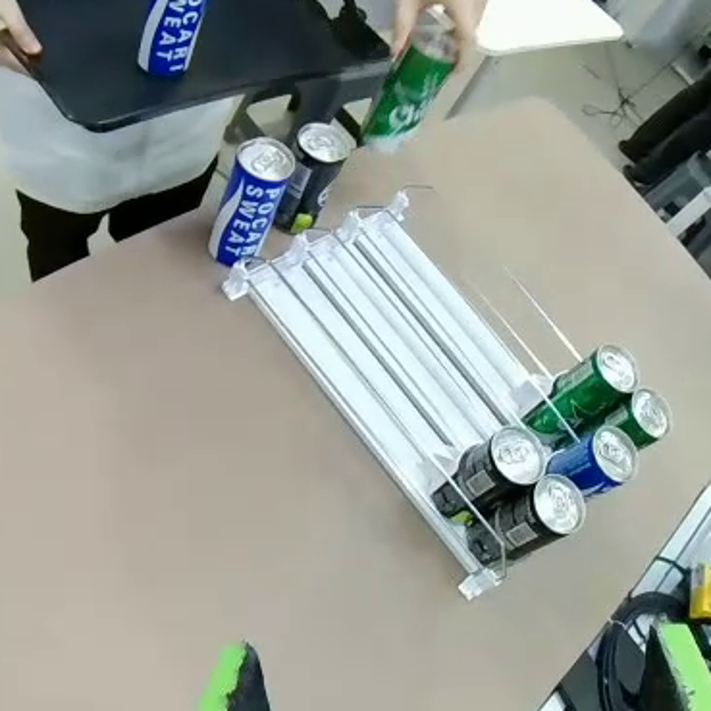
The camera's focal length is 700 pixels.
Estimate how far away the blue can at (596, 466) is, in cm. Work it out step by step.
True size ≈ 5.0 cm
Opposite edges: (579, 439), (609, 488)
Size in the image = √((609 − 579)² + (488 − 439)²) = 57 px
Depth = focal length × true size ÷ size in the image = 700 × 5.0 ÷ 57 = 61.4 cm
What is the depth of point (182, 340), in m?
0.61
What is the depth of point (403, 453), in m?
0.65
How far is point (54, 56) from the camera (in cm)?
51.7
